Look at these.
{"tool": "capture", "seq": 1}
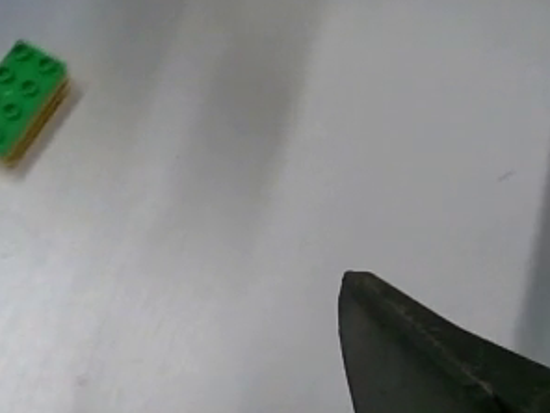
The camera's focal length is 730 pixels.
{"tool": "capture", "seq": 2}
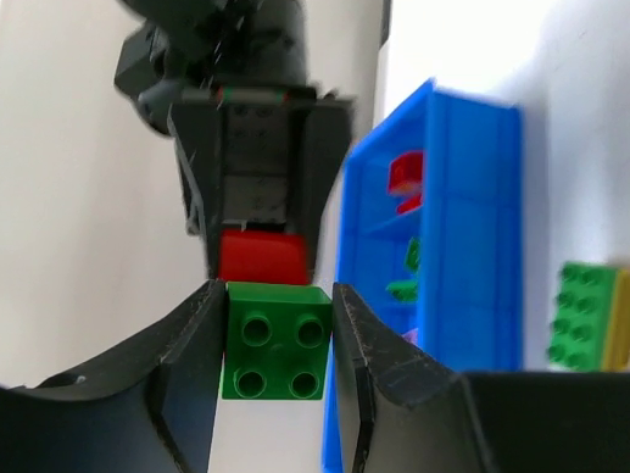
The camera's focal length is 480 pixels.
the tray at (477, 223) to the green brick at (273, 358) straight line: 0.269 meters
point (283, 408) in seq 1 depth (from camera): 0.368 meters
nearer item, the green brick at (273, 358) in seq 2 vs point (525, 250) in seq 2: the green brick at (273, 358) in seq 2
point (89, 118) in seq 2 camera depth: 0.623 meters
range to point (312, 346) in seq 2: 0.135 meters
